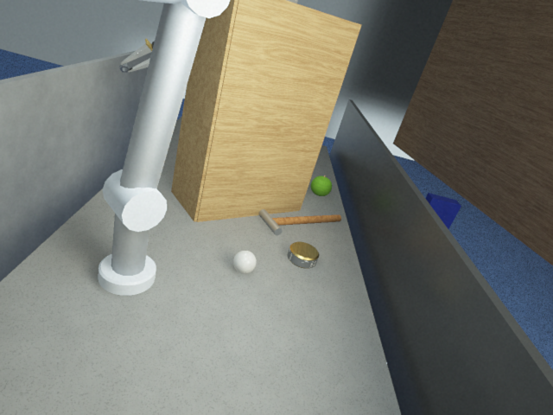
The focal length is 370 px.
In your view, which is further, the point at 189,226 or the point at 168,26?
the point at 189,226

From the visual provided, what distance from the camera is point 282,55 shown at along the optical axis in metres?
0.954

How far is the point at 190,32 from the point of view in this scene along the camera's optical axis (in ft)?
1.952

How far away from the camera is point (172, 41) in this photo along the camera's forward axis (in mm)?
591

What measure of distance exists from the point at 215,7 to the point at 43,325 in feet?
2.022

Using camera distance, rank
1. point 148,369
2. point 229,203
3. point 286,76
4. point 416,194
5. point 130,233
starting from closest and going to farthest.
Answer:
point 148,369
point 130,233
point 416,194
point 286,76
point 229,203

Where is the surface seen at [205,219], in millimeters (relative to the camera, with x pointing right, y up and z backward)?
(-209, -34, -1093)

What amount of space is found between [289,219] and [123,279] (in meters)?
0.571

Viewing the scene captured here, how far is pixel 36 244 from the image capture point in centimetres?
119.1

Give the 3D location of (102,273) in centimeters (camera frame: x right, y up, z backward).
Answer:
(-35.5, -13.5, -75.9)

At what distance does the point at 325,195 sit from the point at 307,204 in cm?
11.8

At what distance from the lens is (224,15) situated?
0.859 metres

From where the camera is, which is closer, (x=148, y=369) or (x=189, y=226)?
(x=148, y=369)

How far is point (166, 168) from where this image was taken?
1340mm

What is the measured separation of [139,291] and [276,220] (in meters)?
0.501

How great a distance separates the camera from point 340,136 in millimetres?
1979

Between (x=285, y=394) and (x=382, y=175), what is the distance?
2.515ft

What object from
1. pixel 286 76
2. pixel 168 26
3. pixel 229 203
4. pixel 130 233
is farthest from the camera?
pixel 229 203

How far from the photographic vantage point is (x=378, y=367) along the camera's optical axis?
0.775 meters

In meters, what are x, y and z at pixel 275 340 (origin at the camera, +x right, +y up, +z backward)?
(-0.003, -0.273, -0.768)

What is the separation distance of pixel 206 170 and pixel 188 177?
0.334ft

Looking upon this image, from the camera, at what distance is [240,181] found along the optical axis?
109.3 cm

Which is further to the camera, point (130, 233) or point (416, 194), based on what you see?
point (416, 194)
